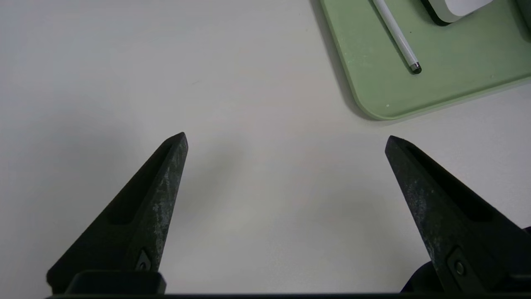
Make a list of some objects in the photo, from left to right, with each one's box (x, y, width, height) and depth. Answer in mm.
green tray: [322, 0, 209, 120]; 286 mm
white pen: [373, 0, 48, 74]; 280 mm

